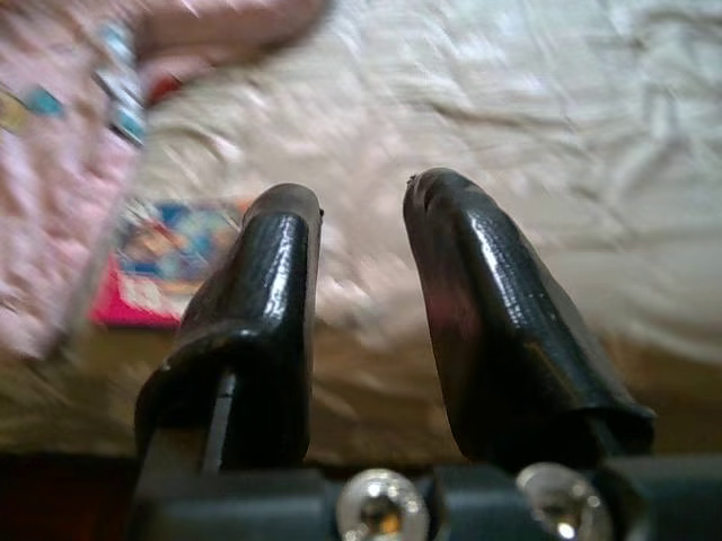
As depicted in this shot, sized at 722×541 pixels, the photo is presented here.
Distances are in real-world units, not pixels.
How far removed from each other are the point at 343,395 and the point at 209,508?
1.287ft

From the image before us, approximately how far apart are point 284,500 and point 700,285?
20.28 inches

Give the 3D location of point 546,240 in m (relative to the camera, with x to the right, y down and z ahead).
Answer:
(0.196, -0.030, 0.475)

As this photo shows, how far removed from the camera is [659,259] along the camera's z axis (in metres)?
0.46

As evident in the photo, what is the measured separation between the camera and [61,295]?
17.13 inches

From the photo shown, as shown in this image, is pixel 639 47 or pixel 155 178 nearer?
pixel 155 178

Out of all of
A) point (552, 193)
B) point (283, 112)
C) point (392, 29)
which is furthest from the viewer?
point (392, 29)

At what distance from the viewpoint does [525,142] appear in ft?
1.85

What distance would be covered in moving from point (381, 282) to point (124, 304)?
0.814 feet

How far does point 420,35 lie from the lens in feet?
2.35

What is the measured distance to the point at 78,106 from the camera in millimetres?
554

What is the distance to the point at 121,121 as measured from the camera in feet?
1.85

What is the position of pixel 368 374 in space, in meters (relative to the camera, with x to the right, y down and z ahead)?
(0.007, 0.099, 0.423)

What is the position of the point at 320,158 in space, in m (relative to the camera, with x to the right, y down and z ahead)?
(-0.048, -0.136, 0.557)

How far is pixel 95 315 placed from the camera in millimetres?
428

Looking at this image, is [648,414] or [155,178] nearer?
[648,414]

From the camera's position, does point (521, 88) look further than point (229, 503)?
Yes

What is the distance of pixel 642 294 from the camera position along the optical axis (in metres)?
0.44

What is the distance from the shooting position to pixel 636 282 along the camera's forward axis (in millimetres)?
444

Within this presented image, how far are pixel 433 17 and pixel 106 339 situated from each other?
2.255 feet

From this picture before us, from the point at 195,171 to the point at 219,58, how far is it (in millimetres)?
232

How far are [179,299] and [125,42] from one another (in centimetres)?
39.9

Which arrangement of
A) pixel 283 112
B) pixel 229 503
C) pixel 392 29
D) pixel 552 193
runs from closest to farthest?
pixel 229 503
pixel 552 193
pixel 283 112
pixel 392 29
